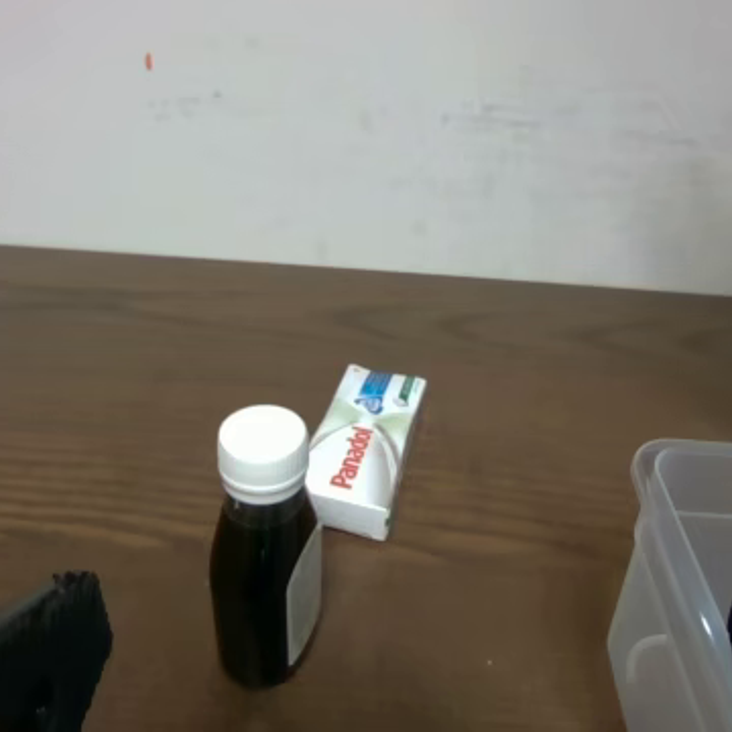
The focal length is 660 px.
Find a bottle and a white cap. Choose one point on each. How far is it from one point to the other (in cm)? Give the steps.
Bottle: pixel (265, 560), depth ≈ 22.4 cm
White cap: pixel (261, 434), depth ≈ 21.9 cm
Difference across the image ≈ 4.3 cm
Depth difference = 22.4 − 21.9 = 0.5 cm
Straight-line distance = √(difference across the image² + depth difference²) = √(4.3² + 0.5²) = 4.3 cm
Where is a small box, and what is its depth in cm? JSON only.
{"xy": [364, 434], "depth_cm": 35.7}
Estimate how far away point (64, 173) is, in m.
0.57
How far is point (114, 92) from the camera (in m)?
0.54
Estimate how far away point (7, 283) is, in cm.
54.5
